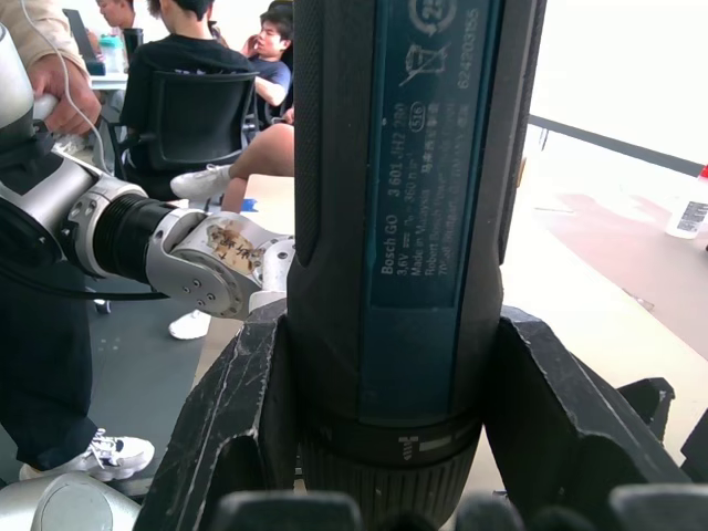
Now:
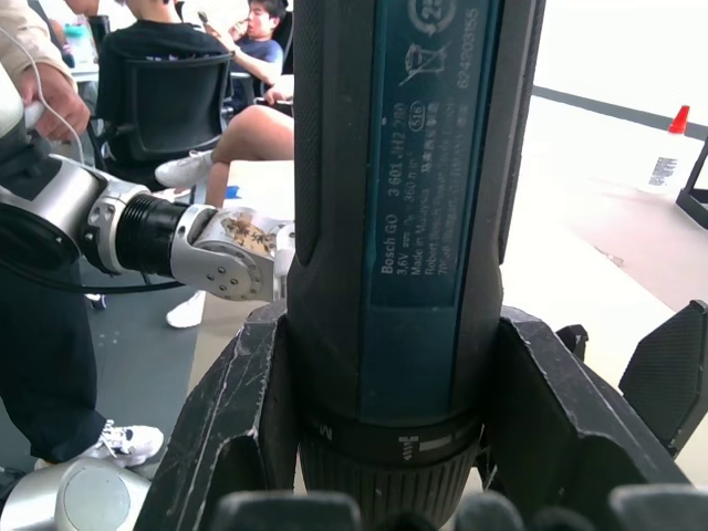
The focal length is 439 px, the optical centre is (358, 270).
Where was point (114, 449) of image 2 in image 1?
[102, 460]
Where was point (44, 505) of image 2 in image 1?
[21, 523]
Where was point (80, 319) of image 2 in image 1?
[80, 322]
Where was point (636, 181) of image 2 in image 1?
[664, 225]
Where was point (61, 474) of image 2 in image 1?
[43, 488]
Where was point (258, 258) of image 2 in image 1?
moved
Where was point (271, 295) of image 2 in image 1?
hidden
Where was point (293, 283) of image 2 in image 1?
on the gripper
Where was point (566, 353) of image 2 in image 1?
on the gripper
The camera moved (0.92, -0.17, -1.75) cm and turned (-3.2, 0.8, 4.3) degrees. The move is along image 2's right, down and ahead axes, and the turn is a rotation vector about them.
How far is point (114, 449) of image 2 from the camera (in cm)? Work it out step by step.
Match in image 1: (102, 460)
Lens distortion: small
With the camera's turn undone = (102, 460) rotated by (3.2, -0.8, -4.3) degrees = (114, 451)
Parallax in y = 451 - 449 = 2 px, too small to triangulate
Depth ≈ 94.6 cm
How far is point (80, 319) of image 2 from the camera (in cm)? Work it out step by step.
Match in image 1: (80, 322)
Lens distortion: small
With the camera's turn undone = (80, 322) rotated by (3.2, -0.8, -4.3) degrees = (77, 319)
Parallax in x = 77 - 80 = -3 px, too small to triangulate
Depth ≈ 76.3 cm
